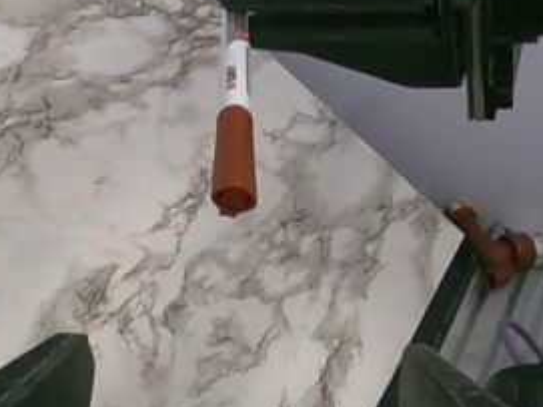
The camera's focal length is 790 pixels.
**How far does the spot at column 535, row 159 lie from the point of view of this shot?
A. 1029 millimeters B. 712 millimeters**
B.

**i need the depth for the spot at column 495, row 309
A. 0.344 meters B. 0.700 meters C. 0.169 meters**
B.

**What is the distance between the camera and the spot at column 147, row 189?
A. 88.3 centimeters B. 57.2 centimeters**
B.

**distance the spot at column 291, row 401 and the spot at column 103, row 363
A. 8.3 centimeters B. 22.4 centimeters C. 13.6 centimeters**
C.

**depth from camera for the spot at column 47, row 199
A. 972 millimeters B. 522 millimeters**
B.

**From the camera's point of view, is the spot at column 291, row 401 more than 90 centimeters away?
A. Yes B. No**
B.

